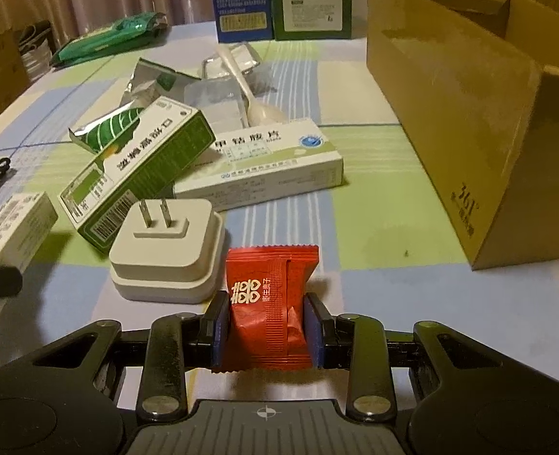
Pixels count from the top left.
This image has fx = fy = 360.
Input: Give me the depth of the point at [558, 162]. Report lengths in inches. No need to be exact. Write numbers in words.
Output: six inches
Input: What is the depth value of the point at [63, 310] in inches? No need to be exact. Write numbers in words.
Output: eight inches
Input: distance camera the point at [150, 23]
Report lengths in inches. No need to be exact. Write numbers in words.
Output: twenty-one inches
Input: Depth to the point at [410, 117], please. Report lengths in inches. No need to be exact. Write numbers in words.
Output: twelve inches
